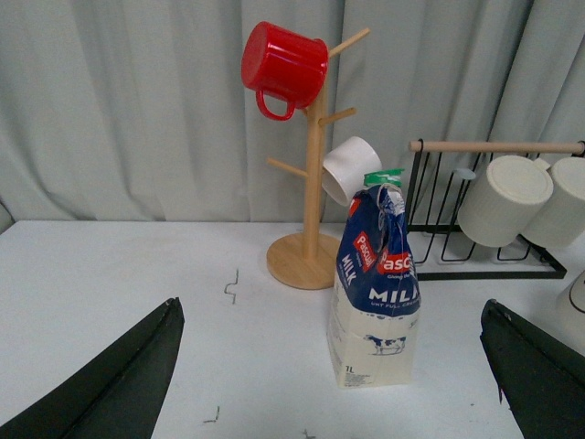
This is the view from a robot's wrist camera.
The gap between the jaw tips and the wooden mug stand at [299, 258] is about 42.6 cm.
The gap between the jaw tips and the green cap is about 21.7 cm.
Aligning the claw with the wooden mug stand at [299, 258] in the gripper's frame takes 0.1 cm right and 23.6 cm down.
